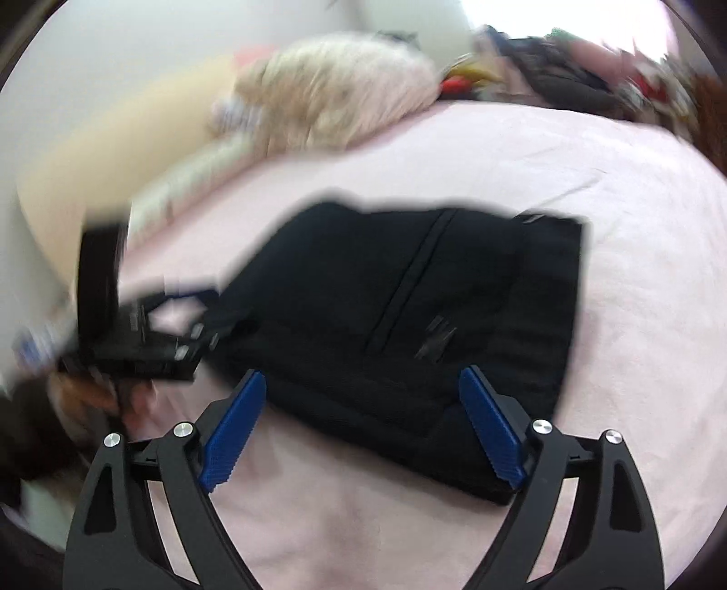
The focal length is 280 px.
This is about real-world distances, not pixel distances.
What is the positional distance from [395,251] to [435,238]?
0.033 m

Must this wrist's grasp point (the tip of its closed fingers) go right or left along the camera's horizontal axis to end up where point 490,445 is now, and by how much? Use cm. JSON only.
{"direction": "right", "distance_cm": 4.1}

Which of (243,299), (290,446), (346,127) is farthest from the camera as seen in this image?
(346,127)

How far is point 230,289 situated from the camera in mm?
265

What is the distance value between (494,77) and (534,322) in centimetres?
207.0

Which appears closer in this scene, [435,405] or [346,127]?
[435,405]

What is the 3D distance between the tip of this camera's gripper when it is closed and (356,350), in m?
0.048

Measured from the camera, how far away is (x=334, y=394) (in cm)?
15.5

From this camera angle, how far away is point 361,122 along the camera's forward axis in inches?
24.31

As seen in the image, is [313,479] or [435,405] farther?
[313,479]

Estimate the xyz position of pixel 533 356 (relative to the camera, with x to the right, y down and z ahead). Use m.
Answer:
(0.089, 0.032, 0.125)

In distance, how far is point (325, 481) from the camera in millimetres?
145

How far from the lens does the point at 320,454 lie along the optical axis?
0.160 m

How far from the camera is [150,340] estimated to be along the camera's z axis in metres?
0.137

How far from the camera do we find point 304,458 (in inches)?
6.29

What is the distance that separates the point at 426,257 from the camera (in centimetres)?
19.6

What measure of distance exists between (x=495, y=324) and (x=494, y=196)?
26.2 cm

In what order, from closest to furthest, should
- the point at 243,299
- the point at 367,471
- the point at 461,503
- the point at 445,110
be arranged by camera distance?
the point at 461,503 < the point at 367,471 < the point at 243,299 < the point at 445,110

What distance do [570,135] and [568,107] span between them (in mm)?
832

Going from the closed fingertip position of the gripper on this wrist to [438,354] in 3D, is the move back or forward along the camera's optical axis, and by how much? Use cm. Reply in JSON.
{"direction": "forward", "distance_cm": 2.6}

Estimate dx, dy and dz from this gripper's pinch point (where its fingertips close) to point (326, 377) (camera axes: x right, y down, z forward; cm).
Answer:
(-2.3, 1.4, 3.5)

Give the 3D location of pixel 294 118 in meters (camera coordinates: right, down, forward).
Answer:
(-0.211, -0.545, 0.723)

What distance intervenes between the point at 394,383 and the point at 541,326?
9.0 centimetres

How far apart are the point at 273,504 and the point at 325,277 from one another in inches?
7.10

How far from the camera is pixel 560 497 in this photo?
0.095m

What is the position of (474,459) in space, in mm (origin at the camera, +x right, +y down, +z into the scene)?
(48, 71, 99)

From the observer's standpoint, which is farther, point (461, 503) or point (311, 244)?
point (311, 244)
